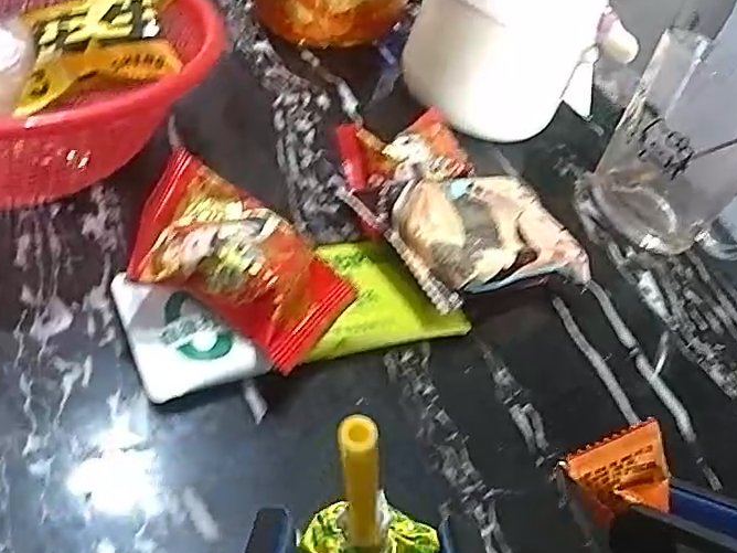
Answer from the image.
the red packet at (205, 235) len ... 74 mm.
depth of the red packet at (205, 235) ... 213 mm.
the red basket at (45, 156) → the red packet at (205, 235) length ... 61 mm.
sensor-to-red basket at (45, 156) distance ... 199 mm.
